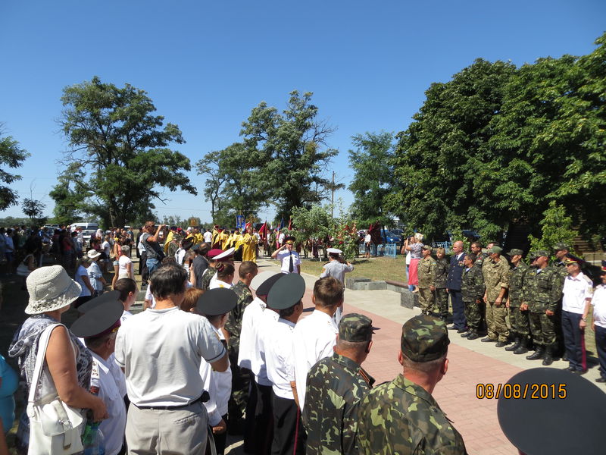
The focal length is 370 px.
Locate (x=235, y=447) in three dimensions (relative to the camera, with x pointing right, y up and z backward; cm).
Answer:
(-73, -241, -405)

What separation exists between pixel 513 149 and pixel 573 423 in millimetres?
22002

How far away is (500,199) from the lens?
67.7 feet

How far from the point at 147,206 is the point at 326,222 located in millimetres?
18889

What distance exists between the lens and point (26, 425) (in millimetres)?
2246

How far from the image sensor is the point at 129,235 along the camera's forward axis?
22891 millimetres

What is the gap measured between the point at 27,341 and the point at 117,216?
1299 inches

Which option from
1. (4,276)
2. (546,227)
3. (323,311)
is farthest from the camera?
(4,276)

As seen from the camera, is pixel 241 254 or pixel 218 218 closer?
pixel 241 254

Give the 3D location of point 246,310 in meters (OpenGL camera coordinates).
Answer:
(-0.56, -0.82, -3.64)

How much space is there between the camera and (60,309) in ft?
7.95

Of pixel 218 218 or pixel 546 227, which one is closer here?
pixel 546 227

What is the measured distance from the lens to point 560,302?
651 cm

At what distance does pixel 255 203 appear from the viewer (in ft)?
144

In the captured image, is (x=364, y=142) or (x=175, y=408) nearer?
(x=175, y=408)

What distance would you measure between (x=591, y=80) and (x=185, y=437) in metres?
21.6

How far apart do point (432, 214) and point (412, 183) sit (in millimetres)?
2677

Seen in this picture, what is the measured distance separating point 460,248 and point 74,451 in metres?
8.50

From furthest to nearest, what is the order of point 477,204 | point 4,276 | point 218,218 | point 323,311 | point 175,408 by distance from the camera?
point 218,218 > point 477,204 > point 4,276 > point 323,311 > point 175,408

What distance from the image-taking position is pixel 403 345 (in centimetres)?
187

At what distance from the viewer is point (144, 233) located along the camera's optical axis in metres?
10.3

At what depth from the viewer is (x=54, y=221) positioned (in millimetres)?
43312

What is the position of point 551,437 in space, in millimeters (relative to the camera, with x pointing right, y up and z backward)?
(901, -761, -1338)
